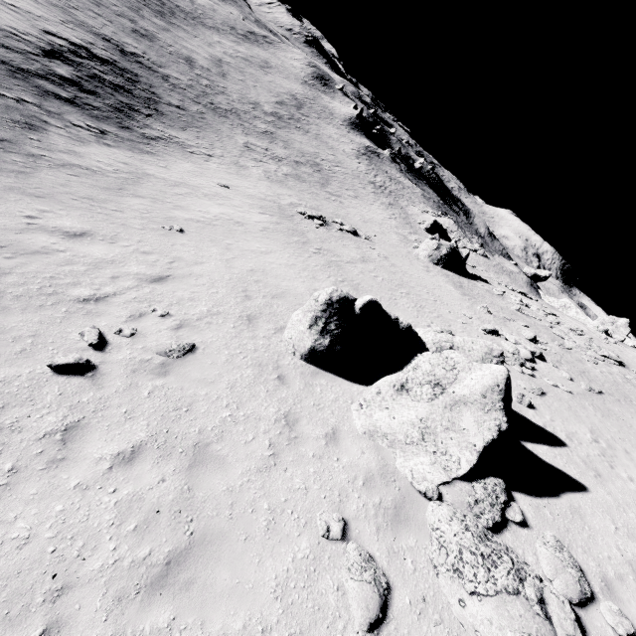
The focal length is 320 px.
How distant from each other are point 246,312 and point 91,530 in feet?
23.3

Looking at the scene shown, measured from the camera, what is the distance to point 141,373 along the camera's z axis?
726 cm

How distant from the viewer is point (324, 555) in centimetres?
541

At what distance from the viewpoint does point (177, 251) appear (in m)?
12.8

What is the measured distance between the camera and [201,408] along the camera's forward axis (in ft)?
23.1

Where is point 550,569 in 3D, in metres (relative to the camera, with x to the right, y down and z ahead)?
(4.55, 4.94, 6.24)

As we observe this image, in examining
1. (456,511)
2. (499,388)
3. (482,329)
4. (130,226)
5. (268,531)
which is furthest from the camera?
(482,329)

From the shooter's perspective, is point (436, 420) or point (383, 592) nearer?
point (383, 592)

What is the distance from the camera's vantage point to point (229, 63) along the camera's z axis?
67562mm

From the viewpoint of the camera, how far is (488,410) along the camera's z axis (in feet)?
25.8

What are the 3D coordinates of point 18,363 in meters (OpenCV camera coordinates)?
(-5.95, 0.90, 6.32)

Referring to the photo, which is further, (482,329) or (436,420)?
(482,329)

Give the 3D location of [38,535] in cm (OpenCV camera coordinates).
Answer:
(-389, 302, 443)

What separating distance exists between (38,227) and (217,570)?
1137 centimetres

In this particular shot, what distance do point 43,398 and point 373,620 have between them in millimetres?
6826

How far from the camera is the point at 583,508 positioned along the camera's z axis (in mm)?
8039

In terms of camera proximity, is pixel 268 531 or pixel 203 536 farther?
pixel 268 531

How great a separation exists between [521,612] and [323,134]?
249ft

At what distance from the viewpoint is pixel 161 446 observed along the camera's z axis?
6.04 m

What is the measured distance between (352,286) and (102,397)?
1199cm

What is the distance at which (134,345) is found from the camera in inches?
310

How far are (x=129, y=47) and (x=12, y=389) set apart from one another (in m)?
49.2

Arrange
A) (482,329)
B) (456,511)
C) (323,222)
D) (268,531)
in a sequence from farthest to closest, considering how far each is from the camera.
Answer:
(323,222), (482,329), (456,511), (268,531)
